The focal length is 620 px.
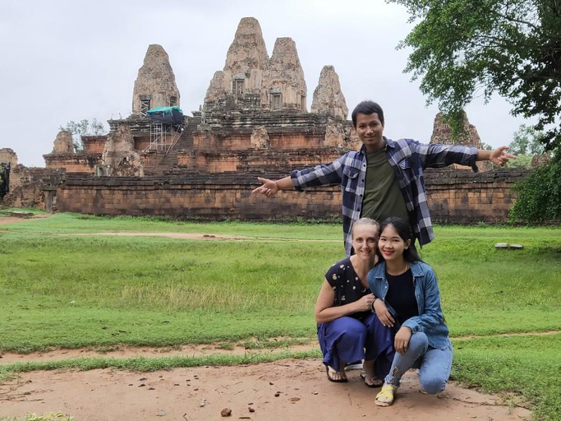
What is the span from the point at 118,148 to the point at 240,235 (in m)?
20.1

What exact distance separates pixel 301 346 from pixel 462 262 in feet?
23.5

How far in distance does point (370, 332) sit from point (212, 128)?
106ft

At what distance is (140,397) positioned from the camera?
4.47 meters

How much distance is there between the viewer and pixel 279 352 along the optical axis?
20.3 feet

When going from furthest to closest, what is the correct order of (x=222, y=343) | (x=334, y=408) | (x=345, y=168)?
1. (x=222, y=343)
2. (x=345, y=168)
3. (x=334, y=408)

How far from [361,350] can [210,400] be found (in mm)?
1124

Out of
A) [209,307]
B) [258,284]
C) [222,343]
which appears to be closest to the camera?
[222,343]

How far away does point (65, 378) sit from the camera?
5119 mm

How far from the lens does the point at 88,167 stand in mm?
38991

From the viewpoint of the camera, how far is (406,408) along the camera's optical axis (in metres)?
4.04

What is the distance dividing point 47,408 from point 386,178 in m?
2.95

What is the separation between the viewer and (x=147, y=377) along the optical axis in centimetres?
501

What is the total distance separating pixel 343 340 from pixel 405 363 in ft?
1.57

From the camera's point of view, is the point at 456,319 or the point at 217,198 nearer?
the point at 456,319

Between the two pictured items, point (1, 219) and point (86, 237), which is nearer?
point (86, 237)

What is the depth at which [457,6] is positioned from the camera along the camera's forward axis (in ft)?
39.5

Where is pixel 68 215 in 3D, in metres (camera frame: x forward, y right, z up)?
(24.27, -8.28, -0.18)

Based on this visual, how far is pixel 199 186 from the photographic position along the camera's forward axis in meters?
24.4

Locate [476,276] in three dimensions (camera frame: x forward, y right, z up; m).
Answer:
(10.87, 3.43, -1.16)

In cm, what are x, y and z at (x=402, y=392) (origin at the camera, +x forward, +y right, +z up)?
(434, 85, -127)

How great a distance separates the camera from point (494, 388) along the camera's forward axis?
14.0ft

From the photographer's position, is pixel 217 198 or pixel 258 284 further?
pixel 217 198
